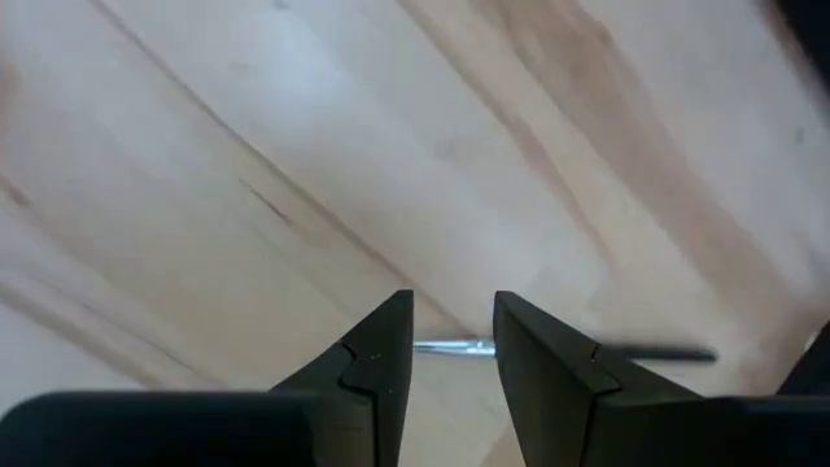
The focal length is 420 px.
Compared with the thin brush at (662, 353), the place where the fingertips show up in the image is higher.
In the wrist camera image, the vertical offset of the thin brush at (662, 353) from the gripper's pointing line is 0.05 m down.
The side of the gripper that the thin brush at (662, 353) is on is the right.
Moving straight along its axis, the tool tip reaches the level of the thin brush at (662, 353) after 0.05 m.
